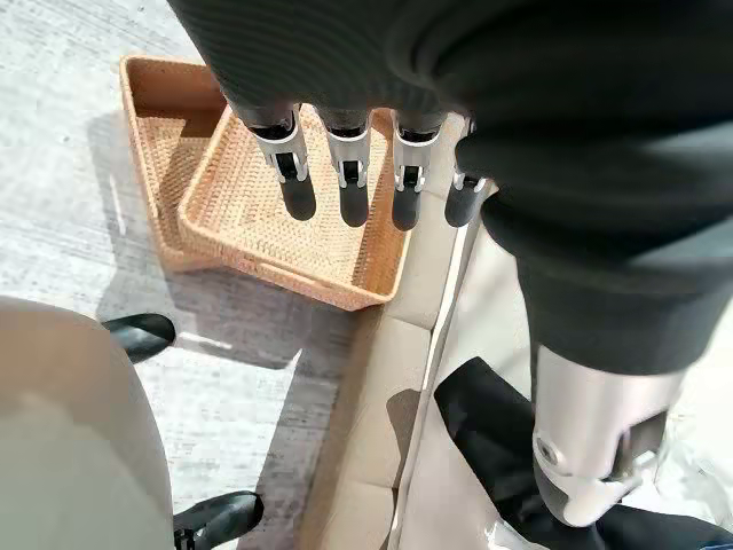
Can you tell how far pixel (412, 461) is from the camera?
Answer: About 447 mm.
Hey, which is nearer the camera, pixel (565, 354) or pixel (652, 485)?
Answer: Pixel (565, 354).
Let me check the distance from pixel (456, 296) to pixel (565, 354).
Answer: About 444 mm.
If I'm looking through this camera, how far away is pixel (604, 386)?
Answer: About 69 mm.
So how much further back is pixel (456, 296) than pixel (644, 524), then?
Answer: About 209 mm.
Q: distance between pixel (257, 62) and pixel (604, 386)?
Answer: About 94 mm.
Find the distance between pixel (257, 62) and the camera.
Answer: About 74 mm.
